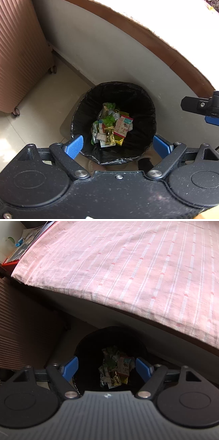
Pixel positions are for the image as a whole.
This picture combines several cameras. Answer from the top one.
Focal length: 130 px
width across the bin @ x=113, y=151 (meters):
0.290
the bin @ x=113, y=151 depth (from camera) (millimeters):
491
